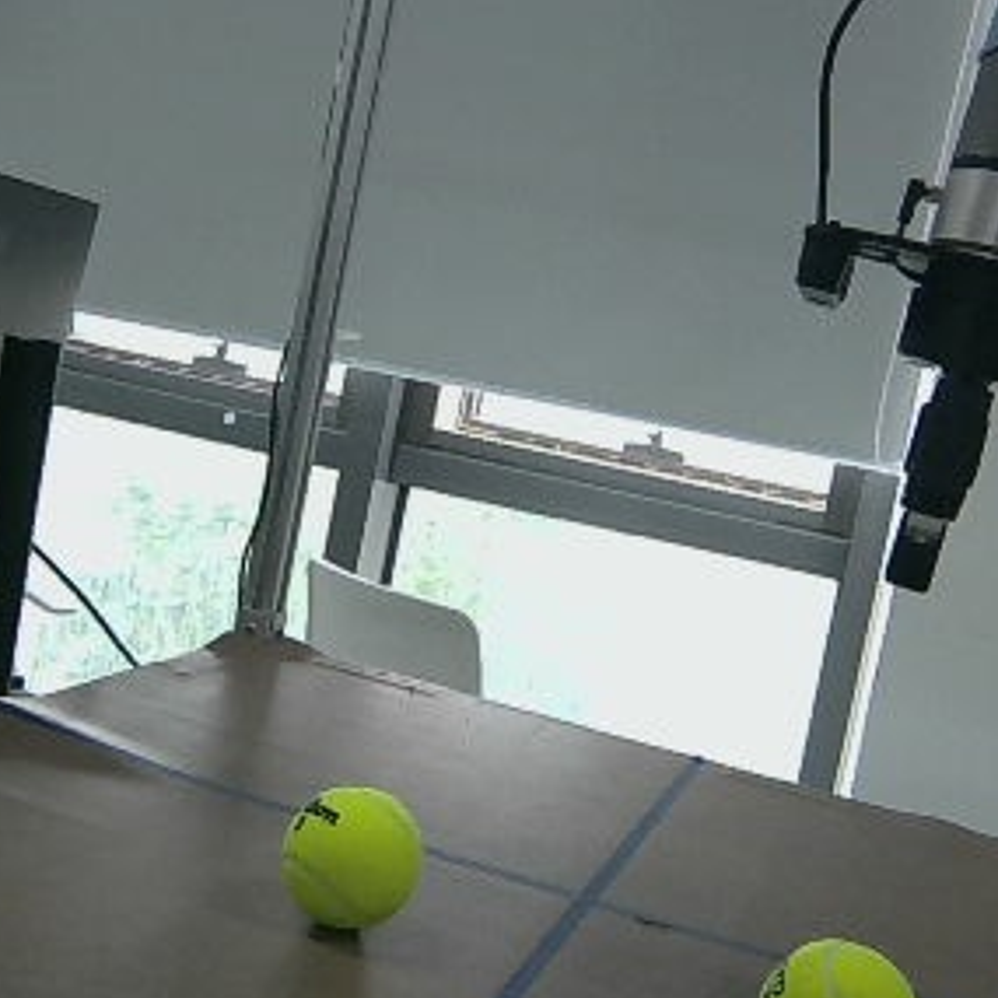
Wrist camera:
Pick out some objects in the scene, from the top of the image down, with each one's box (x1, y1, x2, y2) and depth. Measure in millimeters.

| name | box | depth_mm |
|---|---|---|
| white chair | [308, 560, 483, 693] | 2181 |
| yellow tennis ball | [280, 784, 424, 928] | 770 |

